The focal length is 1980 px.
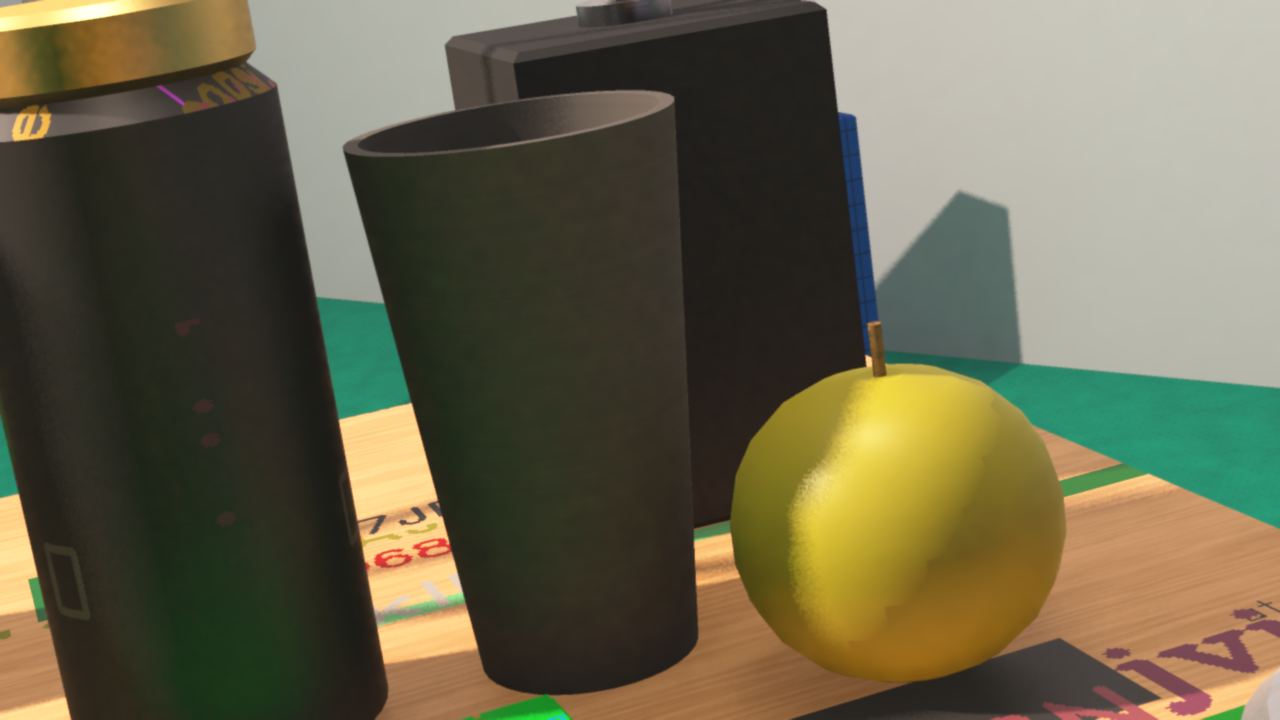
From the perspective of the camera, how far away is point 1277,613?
0.385 m

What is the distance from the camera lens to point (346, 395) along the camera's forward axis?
349.5 cm

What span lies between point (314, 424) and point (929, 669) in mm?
121

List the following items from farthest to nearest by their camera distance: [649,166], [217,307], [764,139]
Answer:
1. [764,139]
2. [649,166]
3. [217,307]

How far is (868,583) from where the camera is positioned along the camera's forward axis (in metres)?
0.351

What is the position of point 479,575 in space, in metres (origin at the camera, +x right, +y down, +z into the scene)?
(-0.032, 0.043, 0.393)

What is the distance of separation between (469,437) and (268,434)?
4.2 cm

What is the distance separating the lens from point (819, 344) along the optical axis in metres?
0.475

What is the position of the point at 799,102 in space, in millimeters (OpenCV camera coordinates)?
(37, -60, 460)

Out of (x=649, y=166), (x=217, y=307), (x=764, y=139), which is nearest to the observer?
(x=217, y=307)

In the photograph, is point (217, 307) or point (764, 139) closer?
point (217, 307)

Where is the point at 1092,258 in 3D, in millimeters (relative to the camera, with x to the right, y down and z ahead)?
(677, -152, 2970)

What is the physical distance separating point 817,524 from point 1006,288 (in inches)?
110.03

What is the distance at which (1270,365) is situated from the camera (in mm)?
2819

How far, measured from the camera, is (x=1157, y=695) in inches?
14.12

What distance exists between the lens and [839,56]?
3.186 m

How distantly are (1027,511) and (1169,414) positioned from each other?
2508 millimetres

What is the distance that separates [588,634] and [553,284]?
0.072 meters

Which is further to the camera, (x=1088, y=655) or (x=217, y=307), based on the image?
(x=1088, y=655)

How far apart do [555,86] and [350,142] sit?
2.63 inches

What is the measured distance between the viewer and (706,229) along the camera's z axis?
1.508ft

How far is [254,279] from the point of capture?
1.146 feet
